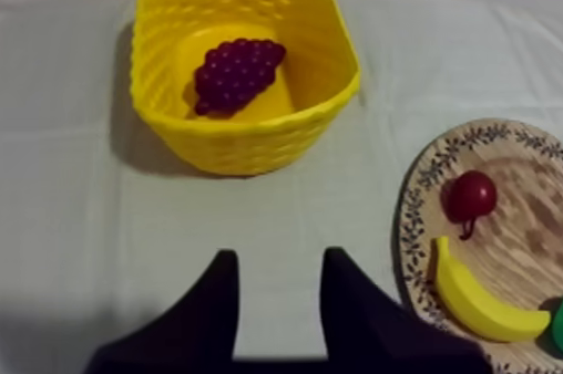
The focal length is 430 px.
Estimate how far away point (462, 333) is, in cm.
35.2
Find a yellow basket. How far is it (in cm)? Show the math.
Position in the image: (241, 148)
Opposite edges: (131, 71), (359, 71)
Span in pixels = 359 - 131 = 228 px
Real span ≈ 19.2 cm
Depth = focal length * real span / span in pixels = 430 * 19.2 / 228 = 36.2 cm
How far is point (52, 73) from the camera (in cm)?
46.8
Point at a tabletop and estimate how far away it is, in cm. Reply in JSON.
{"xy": [31, 220], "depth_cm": 38.4}
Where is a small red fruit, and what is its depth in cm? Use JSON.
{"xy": [472, 196], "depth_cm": 38.3}
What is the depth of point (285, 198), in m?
0.415
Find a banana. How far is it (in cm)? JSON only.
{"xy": [479, 304], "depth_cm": 33.3}
